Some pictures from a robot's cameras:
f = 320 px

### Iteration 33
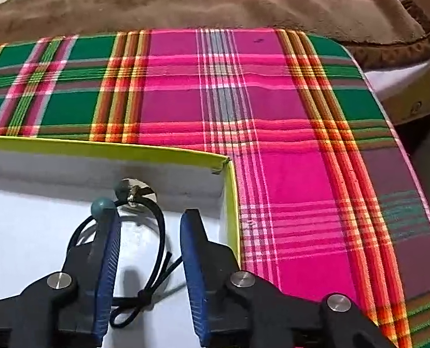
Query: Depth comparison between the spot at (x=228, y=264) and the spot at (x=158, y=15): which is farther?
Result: the spot at (x=158, y=15)

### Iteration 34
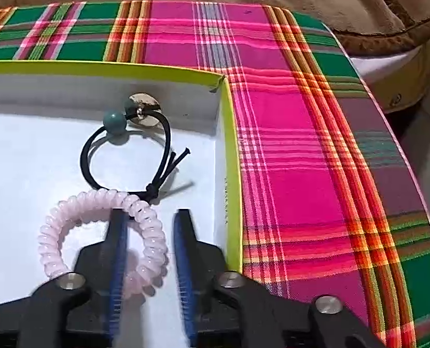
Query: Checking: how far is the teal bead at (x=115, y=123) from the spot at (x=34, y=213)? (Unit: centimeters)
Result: approx. 6.5 cm
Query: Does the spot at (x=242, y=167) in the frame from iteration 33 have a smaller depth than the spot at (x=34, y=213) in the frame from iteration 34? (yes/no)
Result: no

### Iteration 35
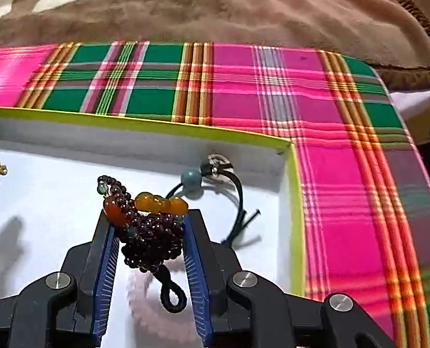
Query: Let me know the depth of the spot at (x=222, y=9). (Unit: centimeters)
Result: approx. 50.5 cm
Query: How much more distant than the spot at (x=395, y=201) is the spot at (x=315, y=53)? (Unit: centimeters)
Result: approx. 11.0 cm
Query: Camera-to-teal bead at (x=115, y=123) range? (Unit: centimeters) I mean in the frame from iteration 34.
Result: approx. 16.4 cm
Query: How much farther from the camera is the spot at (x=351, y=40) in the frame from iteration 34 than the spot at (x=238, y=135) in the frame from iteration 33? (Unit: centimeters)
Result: 27.8 cm
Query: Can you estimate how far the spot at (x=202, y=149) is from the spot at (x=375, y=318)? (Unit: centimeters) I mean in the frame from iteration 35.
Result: approx. 15.1 cm
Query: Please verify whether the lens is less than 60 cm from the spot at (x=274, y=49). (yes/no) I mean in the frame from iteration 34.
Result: yes
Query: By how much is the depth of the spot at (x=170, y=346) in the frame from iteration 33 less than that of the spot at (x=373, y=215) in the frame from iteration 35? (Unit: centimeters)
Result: 7.7 cm
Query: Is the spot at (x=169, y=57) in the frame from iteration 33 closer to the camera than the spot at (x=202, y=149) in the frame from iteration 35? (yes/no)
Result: no
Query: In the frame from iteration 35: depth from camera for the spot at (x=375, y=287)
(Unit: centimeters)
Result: approx. 16.8 cm
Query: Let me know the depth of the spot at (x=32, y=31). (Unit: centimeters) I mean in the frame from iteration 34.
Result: approx. 22.6 cm
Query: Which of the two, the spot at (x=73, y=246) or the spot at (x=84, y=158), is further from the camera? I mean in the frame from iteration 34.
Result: the spot at (x=84, y=158)
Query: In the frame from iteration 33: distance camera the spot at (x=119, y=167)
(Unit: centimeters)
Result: approx. 14.7 cm
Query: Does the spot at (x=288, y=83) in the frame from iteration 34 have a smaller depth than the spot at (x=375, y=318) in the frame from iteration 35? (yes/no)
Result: no
